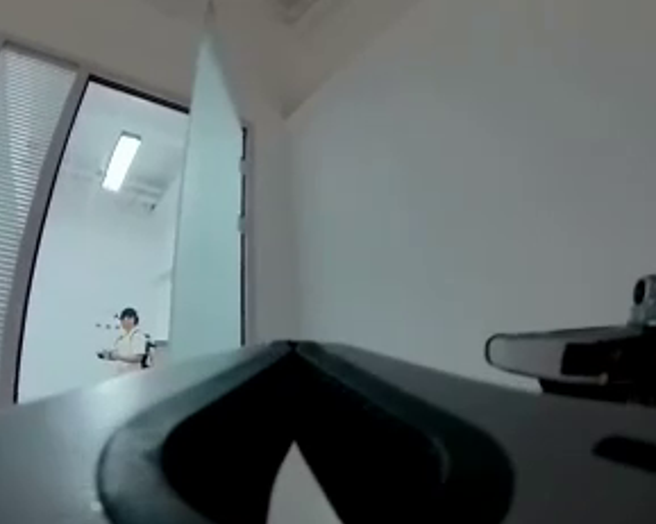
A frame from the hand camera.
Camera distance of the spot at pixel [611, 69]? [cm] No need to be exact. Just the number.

70

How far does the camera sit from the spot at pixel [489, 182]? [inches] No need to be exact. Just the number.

40

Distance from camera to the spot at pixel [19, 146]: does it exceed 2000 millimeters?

No

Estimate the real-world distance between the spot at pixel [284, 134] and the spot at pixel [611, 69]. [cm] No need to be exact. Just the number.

163

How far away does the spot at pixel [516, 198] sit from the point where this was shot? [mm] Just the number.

941

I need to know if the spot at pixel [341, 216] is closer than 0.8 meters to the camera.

No

